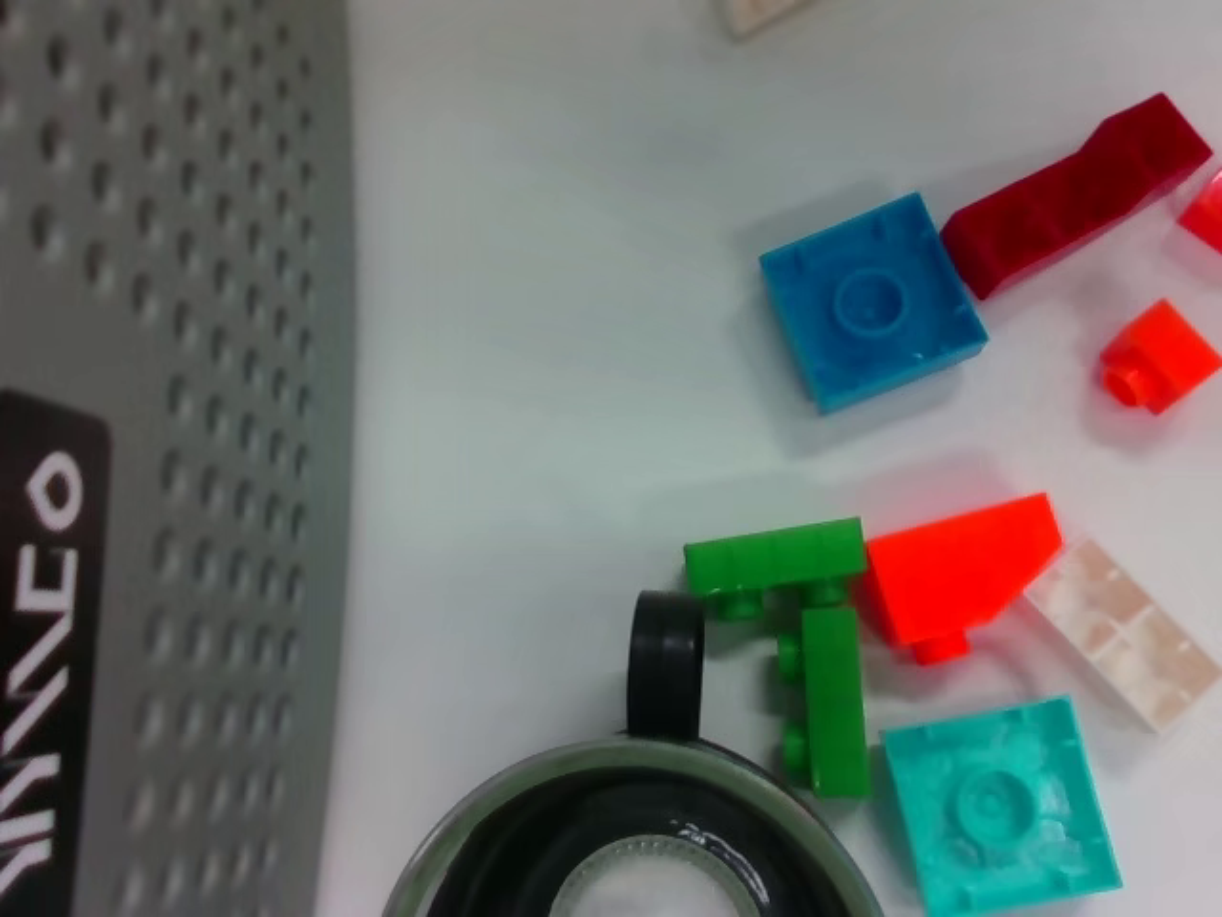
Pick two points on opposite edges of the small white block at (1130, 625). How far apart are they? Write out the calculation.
Real span ≈ 1.5 cm
Edge pixels: (1091, 665), (1155, 601)
Span in the image = sqrt((1155 - 1091)^2 + (665 - 601)^2) = 91 px
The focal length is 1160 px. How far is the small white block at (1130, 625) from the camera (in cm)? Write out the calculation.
Depth = focal length * real span / span in the image = 1160 * 1.5 / 91 = 19.1 cm
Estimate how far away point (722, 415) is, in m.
0.226
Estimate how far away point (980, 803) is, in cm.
19.6
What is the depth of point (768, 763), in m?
0.211
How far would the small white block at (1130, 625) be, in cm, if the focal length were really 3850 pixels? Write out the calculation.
Depth = focal length * real span / span in the image = 3850 * 1.5 / 91 = 63.5 cm
